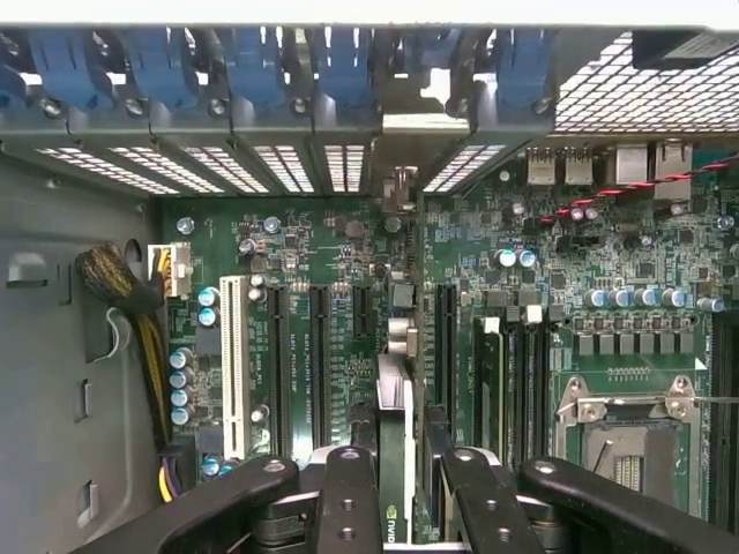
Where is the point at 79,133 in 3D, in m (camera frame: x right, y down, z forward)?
(-0.072, -0.037, 0.112)

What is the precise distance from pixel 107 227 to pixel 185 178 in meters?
0.040

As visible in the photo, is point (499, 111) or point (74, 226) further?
point (74, 226)

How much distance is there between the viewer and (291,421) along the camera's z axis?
0.223 m

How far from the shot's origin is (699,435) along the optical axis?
0.761 feet

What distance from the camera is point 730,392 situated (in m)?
0.228

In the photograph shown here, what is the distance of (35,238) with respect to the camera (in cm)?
14.0

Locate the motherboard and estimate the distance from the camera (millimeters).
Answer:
(329, 260), 223 millimeters

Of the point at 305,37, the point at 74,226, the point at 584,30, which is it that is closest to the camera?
the point at 584,30

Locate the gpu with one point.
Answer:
[394,387]

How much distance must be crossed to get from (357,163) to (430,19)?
0.258 feet

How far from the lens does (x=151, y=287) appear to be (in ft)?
0.553

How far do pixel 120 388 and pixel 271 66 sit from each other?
15.5 centimetres

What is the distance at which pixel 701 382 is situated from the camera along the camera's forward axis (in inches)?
9.12

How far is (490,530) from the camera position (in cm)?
7.4

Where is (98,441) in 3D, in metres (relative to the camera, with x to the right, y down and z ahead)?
(-0.105, 0.062, 0.175)

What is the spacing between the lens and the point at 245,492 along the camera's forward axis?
8.9cm

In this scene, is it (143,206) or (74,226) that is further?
(143,206)

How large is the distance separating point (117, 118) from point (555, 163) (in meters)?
0.180

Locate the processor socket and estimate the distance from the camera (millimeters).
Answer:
[624, 426], 228 millimeters
